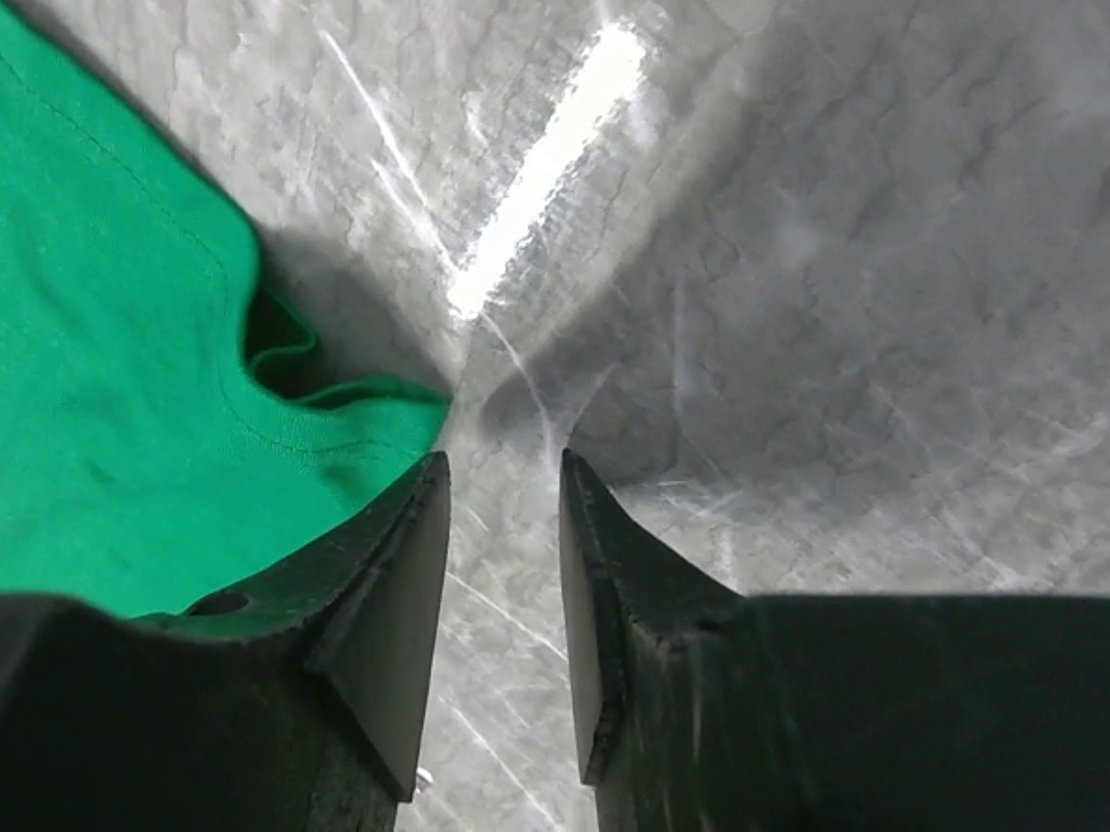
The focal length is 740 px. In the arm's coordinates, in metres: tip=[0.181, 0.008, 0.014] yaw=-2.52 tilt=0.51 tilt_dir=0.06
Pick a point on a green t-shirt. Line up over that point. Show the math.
Green t-shirt: pixel (109, 459)
Spot straight below the gripper: (516, 451)
Error right in the image ≈ -0.132 m
Error up in the image ≈ -0.044 m
Image right, in the arm's axes = (cos(yaw), sin(yaw)) = (cos(-2.52), sin(-2.52)) = (-0.813, -0.582)
Image up, in the arm's axes = (-sin(yaw), cos(yaw)) = (0.582, -0.813)
Move = error right × image right + error up × image up = -0.132 × (-0.813, -0.582) + (-0.044) × (0.582, -0.813) = (0.082, 0.113) m
New position = tip + move = (0.181, 0.008) + (0.082, 0.113) = (0.263, 0.121) m
Distance to move = √(0.082² + 0.113²) = 0.140 m
Lined up already (within 0.02 m)? 0.140 ≥ 0.02, so no
